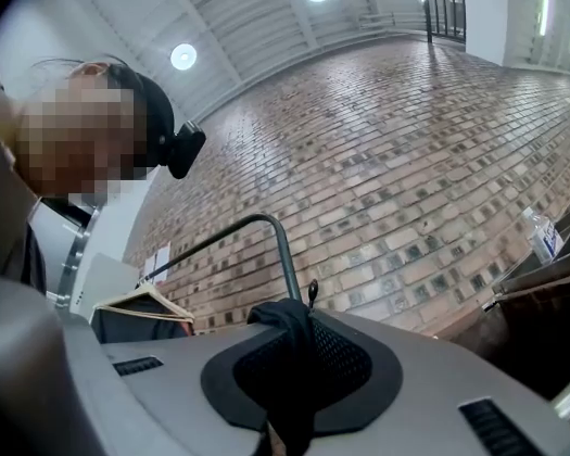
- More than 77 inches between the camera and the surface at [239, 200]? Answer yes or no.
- no
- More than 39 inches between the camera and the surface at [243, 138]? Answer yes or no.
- yes
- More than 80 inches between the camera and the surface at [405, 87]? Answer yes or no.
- no
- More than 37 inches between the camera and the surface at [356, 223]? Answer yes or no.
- no
